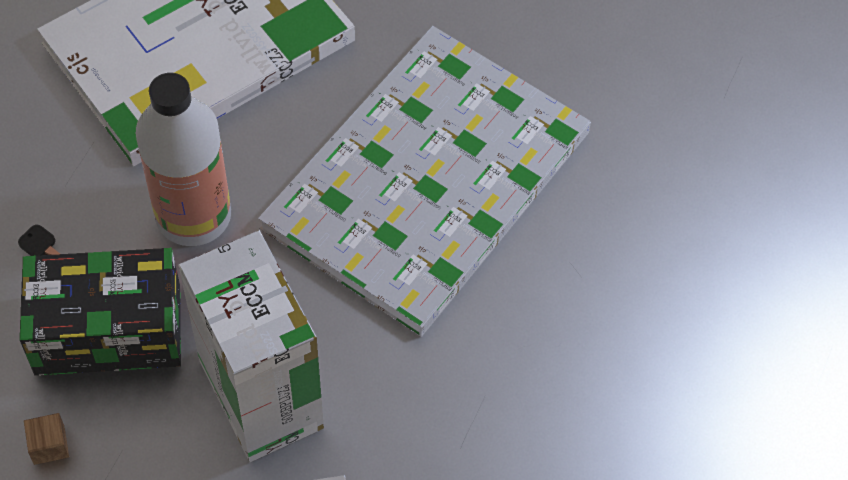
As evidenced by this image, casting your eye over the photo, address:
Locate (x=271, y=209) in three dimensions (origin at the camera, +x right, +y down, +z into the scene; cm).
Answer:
(-12.4, -2.5, 140.6)

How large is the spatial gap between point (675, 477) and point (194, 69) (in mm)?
527

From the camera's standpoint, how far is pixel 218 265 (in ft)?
3.99

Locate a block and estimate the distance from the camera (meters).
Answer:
[46,438], 1.295 meters

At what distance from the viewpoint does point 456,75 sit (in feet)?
4.83

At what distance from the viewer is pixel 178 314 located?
1359mm

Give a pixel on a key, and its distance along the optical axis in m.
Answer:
(37, 241), 1.404 m

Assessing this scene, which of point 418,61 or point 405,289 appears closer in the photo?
point 405,289

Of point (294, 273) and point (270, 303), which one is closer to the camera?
point (270, 303)

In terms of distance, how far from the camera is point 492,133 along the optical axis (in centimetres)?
144.6

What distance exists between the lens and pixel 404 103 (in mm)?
1459

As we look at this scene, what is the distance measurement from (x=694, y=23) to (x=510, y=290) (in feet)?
1.04

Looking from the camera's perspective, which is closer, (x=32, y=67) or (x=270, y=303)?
(x=270, y=303)

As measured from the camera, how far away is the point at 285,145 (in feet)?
4.78

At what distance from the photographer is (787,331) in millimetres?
1381

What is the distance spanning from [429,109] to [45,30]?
0.34 metres

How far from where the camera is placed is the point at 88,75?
1463 millimetres

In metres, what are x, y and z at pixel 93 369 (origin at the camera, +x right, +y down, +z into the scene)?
(-0.257, 0.101, 1.347)

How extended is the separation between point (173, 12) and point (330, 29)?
0.14 metres
